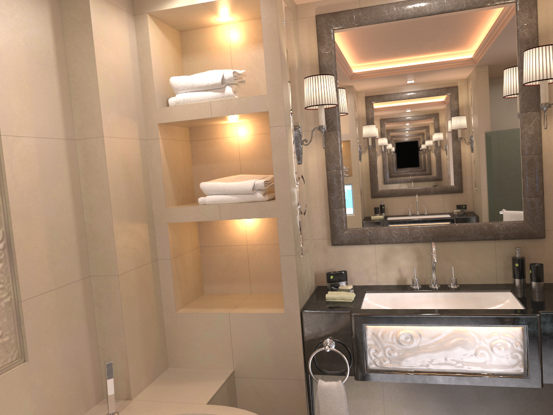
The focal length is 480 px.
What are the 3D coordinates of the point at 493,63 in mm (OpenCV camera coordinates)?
(1131, -750, 2497)

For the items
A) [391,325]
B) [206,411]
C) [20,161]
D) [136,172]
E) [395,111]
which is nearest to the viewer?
[20,161]

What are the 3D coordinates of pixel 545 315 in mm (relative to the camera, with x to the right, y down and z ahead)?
(1185, 474, 2109)

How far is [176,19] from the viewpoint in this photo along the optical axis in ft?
8.50

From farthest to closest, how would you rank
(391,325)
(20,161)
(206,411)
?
(391,325), (206,411), (20,161)

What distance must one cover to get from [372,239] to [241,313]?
0.85m

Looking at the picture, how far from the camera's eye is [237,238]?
9.34 ft

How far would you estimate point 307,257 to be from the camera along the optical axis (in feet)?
8.65

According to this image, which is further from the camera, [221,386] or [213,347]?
[213,347]

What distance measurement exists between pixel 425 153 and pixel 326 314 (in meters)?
1.03

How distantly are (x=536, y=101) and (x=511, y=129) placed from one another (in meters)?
0.18

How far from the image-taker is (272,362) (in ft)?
8.08

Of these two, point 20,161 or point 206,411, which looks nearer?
point 20,161

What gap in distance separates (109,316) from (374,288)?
55.9 inches

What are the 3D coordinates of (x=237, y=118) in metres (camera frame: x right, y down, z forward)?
(-0.21, -0.47, 2.56)

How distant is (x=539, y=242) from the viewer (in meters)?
2.54

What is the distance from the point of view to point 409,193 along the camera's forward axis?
267 centimetres

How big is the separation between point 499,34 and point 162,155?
186 cm

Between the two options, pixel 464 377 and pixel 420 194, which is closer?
pixel 464 377

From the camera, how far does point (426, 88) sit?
2593 mm

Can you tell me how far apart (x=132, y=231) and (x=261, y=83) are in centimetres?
109

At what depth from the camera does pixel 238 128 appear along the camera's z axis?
9.12 ft

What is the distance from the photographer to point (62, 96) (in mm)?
2143
